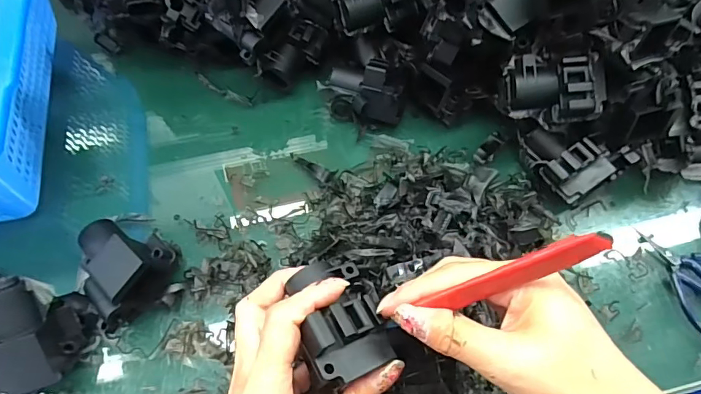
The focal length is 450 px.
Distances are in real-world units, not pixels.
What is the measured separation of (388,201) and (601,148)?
0.183 metres

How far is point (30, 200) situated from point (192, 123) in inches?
8.31

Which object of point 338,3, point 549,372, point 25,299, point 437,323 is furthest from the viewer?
point 338,3

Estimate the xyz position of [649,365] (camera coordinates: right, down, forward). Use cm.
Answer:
(22.4, 12.6, 34.0)

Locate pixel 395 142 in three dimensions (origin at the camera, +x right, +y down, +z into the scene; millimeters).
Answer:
(42, -51, 423)

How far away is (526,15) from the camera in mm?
344

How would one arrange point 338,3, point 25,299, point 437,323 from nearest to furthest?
point 437,323 < point 25,299 < point 338,3

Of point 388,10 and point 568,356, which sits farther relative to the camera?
point 388,10

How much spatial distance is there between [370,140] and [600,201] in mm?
212

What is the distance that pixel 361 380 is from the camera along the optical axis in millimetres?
233

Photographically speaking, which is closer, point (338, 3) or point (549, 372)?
point (549, 372)

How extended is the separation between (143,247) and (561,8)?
0.351 meters

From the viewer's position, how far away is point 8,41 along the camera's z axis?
0.310 m

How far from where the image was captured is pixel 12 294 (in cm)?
29.9

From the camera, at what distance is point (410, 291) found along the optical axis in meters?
0.225

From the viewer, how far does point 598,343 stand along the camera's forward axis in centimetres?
20.2

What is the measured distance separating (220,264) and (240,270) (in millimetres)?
16

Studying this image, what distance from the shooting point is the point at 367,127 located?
0.433m

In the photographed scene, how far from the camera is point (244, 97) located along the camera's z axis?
439 millimetres

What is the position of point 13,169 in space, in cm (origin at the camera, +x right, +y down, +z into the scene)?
(-25.0, -2.0, 33.7)

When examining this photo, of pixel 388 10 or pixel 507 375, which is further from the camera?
pixel 388 10

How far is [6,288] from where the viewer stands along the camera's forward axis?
0.298 m

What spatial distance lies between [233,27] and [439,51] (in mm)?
174
